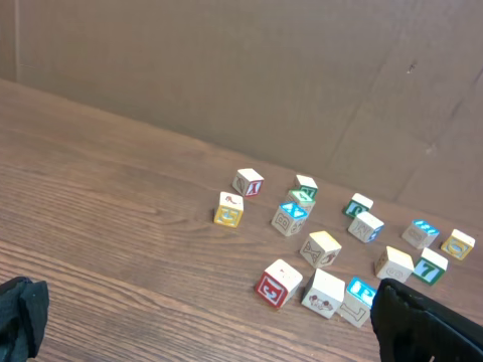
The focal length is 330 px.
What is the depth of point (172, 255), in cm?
34.5
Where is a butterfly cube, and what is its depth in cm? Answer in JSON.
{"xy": [280, 281], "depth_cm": 30.8}
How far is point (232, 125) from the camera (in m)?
0.62
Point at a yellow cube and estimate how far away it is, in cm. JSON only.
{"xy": [456, 246], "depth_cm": 49.3}
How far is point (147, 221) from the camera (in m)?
0.38
